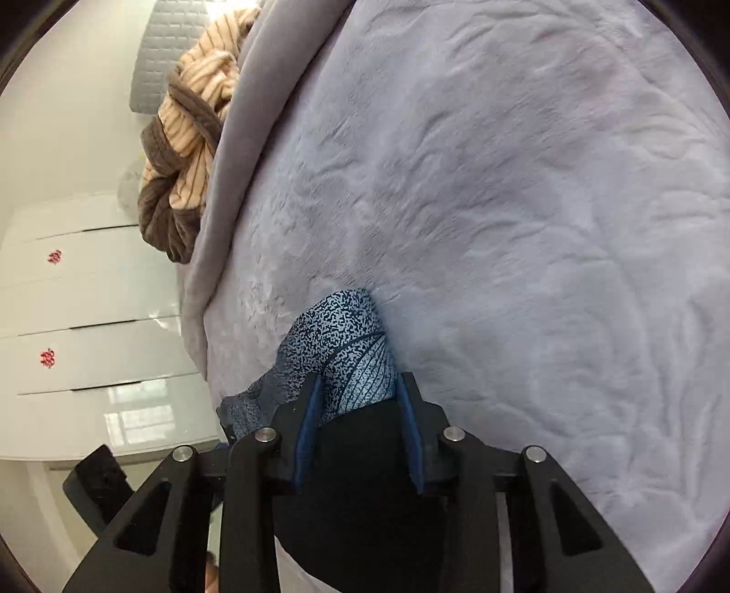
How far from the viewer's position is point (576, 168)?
0.07 metres

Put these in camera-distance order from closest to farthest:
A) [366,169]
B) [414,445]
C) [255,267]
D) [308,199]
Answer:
[414,445]
[366,169]
[308,199]
[255,267]

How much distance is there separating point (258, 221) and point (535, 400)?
0.880ft

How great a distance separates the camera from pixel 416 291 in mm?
134

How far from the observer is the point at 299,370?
0.16 meters

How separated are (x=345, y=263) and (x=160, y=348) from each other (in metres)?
1.67

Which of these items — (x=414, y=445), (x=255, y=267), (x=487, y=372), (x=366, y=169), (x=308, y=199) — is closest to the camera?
(x=414, y=445)

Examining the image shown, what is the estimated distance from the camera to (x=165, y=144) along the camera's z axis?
305mm

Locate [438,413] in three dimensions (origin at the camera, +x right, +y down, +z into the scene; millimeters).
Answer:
(29, 37, 94)

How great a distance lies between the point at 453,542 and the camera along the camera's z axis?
4.4 cm

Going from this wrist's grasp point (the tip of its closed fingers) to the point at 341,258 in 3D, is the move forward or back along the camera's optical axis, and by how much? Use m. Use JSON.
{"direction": "forward", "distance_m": 0.039}

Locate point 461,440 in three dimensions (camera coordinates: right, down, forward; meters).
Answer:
(0.032, 0.040, 0.076)

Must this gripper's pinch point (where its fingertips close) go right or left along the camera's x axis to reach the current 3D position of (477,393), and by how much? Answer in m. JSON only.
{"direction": "right", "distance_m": 0.051}

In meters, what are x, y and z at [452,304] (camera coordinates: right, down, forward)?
(0.042, -0.003, 0.119)

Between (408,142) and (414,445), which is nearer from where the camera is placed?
(414,445)

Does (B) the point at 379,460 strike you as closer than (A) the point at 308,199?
Yes

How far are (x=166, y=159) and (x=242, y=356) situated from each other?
1.113 ft

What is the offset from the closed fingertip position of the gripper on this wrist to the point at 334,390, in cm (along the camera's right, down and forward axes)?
(-1.3, 0.3, 0.8)

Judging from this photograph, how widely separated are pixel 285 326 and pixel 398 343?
11.8 centimetres

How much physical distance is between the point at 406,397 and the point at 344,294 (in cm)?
6.8

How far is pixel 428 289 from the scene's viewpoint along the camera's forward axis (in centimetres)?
12.9

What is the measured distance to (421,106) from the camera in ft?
0.33

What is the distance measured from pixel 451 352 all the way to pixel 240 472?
0.10 m

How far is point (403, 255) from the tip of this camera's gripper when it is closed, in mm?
67

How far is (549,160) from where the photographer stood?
72 mm

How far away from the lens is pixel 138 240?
1.44 m
